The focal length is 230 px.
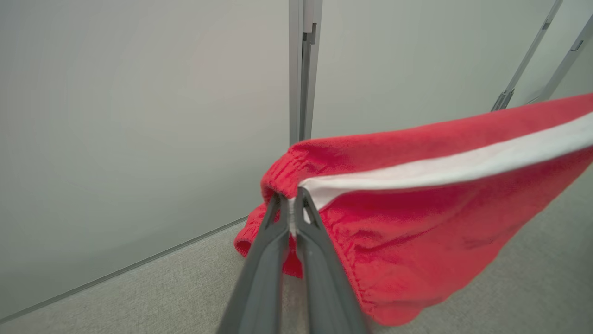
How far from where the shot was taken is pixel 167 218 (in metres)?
0.443

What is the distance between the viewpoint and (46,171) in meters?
0.296

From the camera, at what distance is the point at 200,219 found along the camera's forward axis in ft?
1.572
